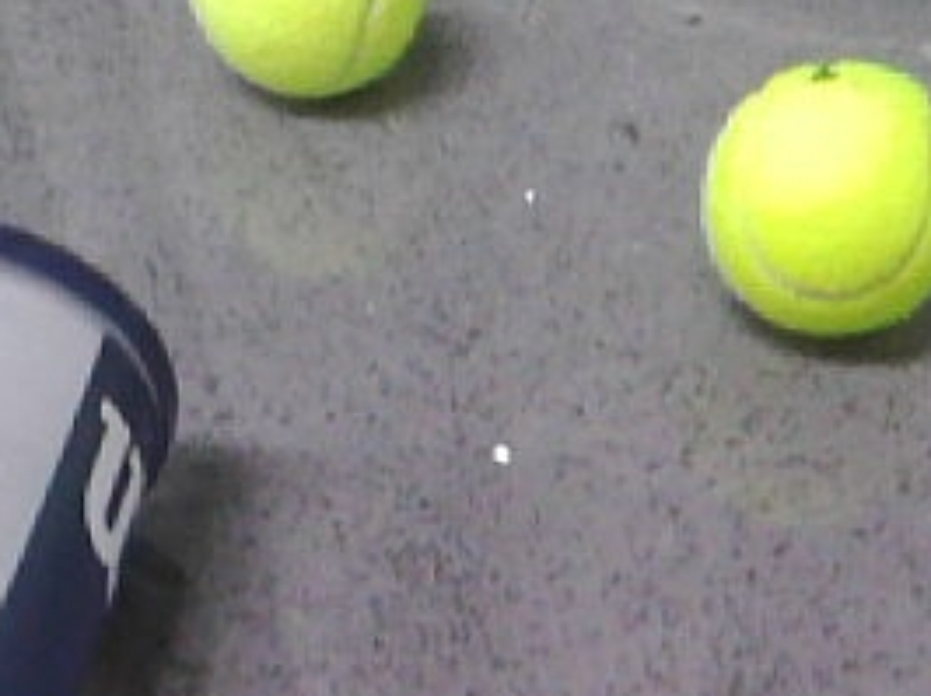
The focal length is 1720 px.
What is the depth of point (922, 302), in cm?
46.2
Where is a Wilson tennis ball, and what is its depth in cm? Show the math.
Position in the image: (841, 176)
Edge pixels: (841, 61), (841, 334)
Size in the image = 334 - 61 = 273 px
Real size ≈ 6.5 cm
Depth = focal length * real size / size in the image = 1720 * 6.5 / 273 = 41.0 cm
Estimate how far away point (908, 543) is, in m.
0.392
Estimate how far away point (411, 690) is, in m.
0.350
